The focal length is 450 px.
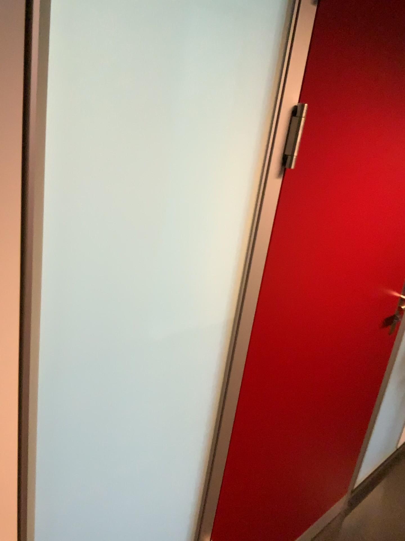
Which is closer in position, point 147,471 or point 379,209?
point 147,471

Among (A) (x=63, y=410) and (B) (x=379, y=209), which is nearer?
(A) (x=63, y=410)

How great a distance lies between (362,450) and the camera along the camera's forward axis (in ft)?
6.46

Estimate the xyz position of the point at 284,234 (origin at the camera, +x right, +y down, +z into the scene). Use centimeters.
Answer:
(18, -7, 100)

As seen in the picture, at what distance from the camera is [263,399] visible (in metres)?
1.19

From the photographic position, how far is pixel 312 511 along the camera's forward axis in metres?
1.77

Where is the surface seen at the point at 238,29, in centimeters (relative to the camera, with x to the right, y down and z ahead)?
(6, -37, 72)

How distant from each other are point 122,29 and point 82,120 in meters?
0.13

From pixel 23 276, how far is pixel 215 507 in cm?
90

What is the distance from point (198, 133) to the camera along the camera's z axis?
2.42ft

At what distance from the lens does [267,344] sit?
110cm

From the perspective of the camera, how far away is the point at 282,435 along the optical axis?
1343 millimetres

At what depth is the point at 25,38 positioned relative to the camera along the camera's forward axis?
19.7 inches

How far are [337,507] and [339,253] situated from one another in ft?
4.32

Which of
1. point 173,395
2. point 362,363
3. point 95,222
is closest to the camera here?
point 95,222

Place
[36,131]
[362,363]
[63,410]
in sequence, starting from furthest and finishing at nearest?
[362,363], [63,410], [36,131]

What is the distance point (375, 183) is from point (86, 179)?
86cm

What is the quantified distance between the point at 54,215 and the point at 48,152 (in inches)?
3.3

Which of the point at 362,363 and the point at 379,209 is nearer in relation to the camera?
the point at 379,209

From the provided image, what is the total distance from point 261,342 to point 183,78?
0.64m

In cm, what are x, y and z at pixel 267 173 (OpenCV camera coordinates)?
(13, -18, 89)

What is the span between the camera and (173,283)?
32.1 inches

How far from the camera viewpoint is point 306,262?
1.10 metres
